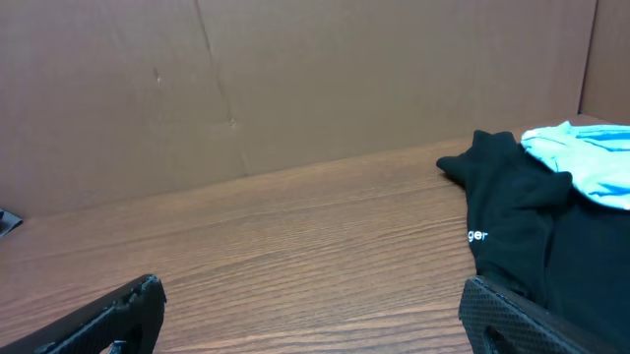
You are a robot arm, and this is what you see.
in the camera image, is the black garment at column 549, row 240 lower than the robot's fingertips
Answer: No.
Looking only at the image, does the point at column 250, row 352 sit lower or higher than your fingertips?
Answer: In the image, the point at column 250, row 352 appears lower than the fingertips.
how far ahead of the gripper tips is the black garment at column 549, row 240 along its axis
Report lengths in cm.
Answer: Around 19.0 centimetres forward.
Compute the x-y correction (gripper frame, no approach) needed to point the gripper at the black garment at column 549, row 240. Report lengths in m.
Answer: The gripper should go 0.236 metres right and 0.118 metres down.
